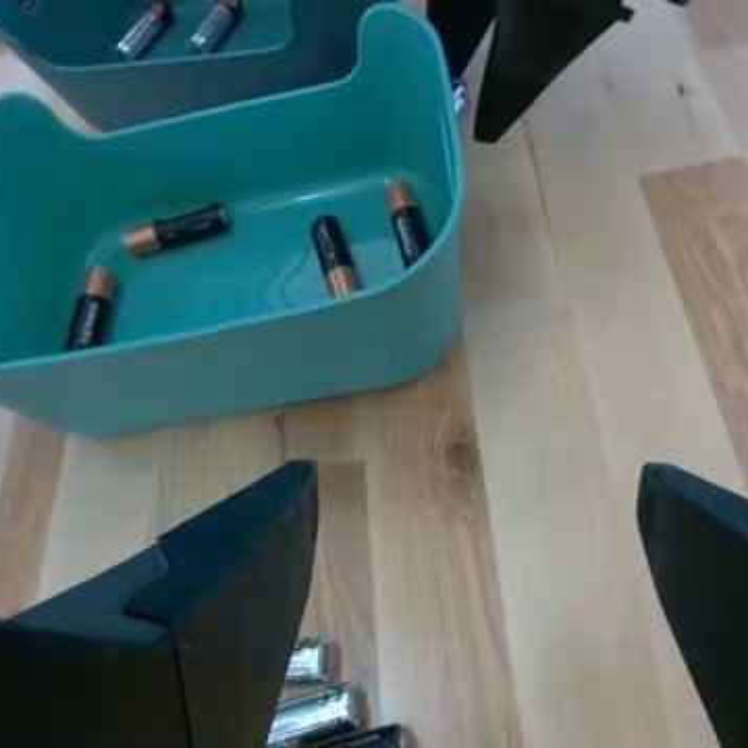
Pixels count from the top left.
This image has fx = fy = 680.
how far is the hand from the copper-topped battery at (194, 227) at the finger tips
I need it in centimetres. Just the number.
25.4
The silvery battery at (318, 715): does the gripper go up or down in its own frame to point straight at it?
down
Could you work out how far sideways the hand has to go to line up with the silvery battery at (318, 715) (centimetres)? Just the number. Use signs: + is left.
4.2
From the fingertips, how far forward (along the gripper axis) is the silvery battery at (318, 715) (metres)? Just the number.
0.060
